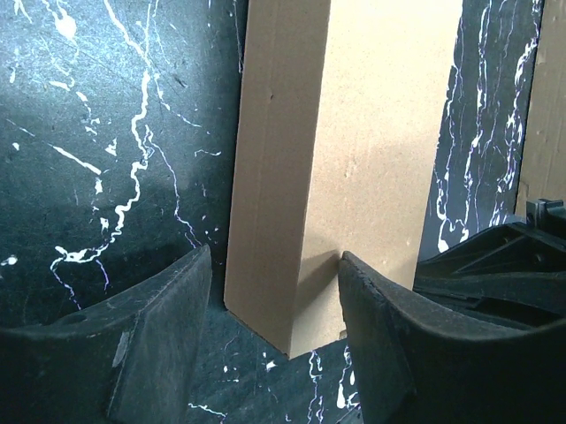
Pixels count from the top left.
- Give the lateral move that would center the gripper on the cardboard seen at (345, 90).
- 2.7 cm to the right.
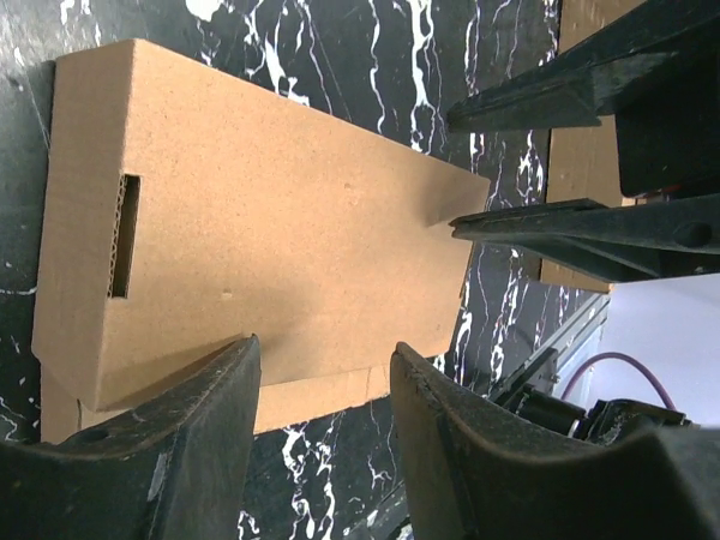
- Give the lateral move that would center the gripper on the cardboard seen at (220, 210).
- 2.7 cm to the left.
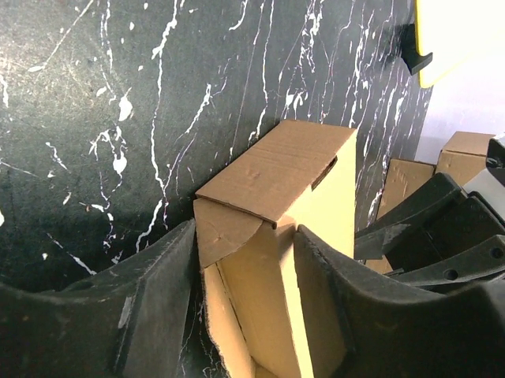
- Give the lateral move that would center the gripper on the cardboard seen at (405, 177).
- 24.4 cm to the right.
